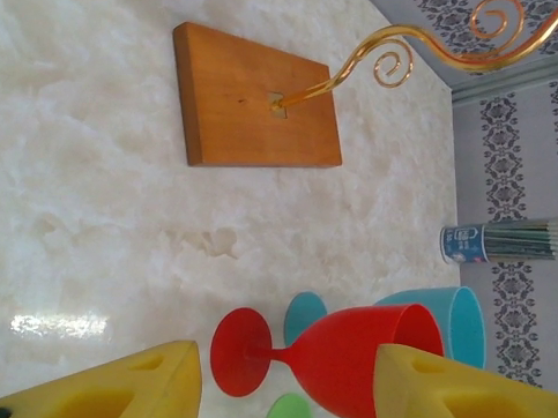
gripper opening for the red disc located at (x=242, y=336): 0.05 m
